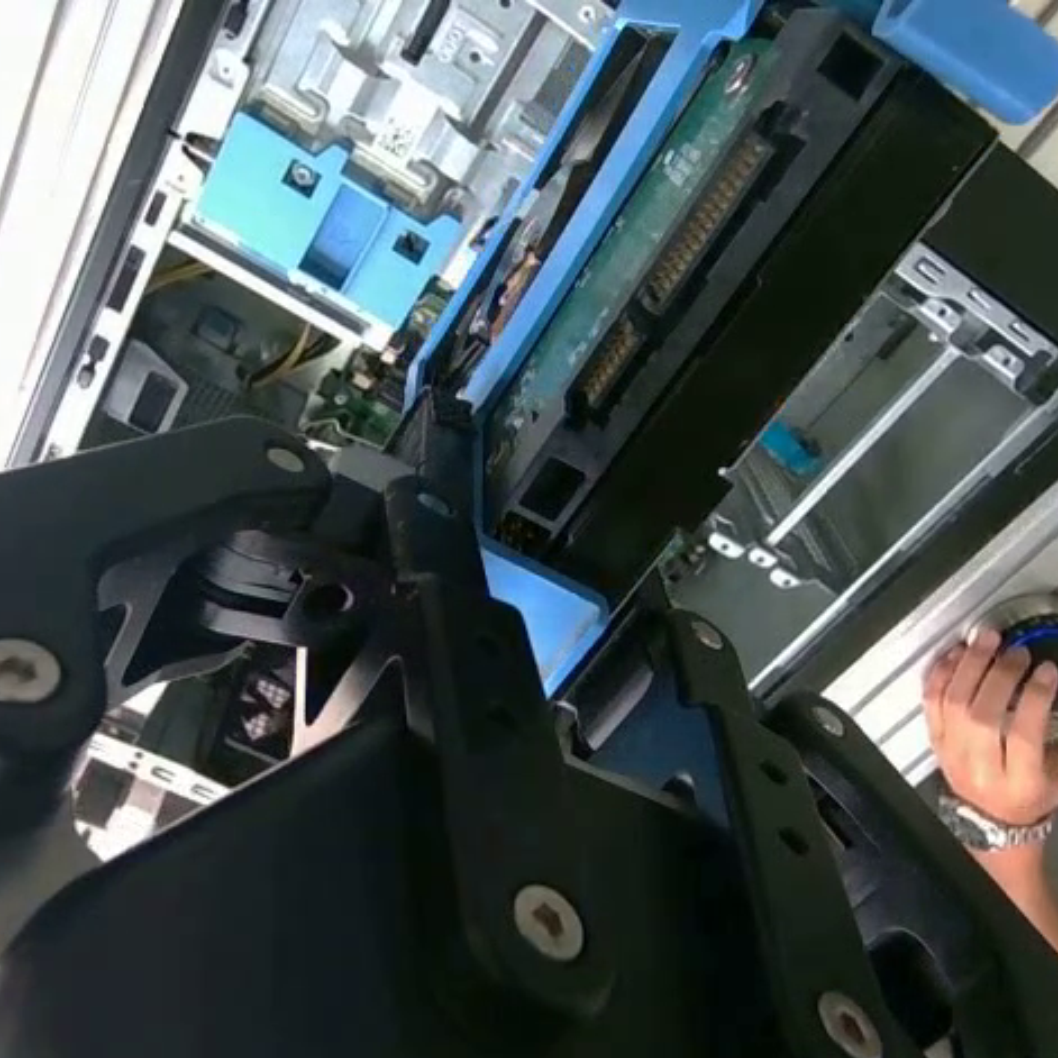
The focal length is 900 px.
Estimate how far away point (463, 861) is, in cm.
6.5
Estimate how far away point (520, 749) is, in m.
0.078
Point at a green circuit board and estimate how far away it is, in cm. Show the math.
Location: (659, 214)
Endpoints: (490, 486), (770, 46)
Apparent size = √((770 − 490)² + (486 − 46)²) = 522 px
True size ≈ 7.0 cm
Distance = focal length × true size ÷ apparent size = 900 × 7.0 ÷ 522 = 12.1 cm
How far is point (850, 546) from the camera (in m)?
0.430
